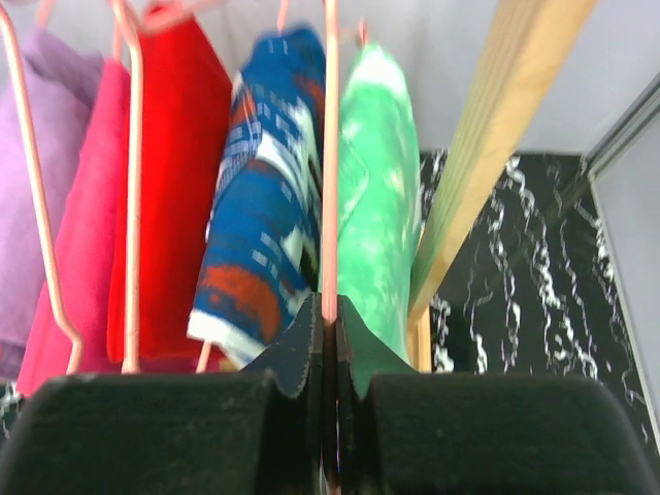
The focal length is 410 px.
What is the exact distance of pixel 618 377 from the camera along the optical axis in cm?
53.6

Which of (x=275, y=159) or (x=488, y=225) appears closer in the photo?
(x=275, y=159)

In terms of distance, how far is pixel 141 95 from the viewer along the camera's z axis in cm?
26.6

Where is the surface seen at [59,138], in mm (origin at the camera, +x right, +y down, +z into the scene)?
(-208, -86, 301)

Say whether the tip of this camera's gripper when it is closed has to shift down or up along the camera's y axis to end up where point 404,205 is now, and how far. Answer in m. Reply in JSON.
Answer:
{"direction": "up", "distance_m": 0.049}

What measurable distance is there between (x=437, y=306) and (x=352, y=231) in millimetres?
394

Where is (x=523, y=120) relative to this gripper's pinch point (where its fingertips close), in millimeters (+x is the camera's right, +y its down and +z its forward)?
(83, -76, 23)

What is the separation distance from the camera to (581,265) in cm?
60.1

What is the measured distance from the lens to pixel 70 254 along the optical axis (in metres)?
0.259

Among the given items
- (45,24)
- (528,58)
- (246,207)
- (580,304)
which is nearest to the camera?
(528,58)

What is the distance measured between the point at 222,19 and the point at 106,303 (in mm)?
381

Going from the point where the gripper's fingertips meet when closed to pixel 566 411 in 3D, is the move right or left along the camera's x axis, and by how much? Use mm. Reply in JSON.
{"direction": "right", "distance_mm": 20}

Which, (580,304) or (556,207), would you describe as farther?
(556,207)

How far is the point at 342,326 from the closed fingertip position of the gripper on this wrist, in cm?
4.1

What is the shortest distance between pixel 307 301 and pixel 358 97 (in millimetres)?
203

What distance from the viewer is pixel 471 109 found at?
0.696 feet

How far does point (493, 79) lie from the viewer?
0.571ft

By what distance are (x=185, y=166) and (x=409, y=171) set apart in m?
0.153

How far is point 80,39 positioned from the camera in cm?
50.8

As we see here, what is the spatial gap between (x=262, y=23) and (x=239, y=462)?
0.543m

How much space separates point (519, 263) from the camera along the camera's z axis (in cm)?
60.8

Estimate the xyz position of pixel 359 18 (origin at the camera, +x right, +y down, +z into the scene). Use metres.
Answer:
(0.030, -0.276, 0.473)

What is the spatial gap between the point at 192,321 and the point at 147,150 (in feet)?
0.392

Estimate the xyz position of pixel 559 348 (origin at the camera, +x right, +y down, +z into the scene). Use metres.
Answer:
(0.312, 0.133, 0.555)

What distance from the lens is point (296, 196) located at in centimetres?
27.9

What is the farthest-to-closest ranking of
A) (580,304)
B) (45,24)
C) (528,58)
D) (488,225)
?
(488,225)
(580,304)
(45,24)
(528,58)

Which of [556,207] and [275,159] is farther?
[556,207]
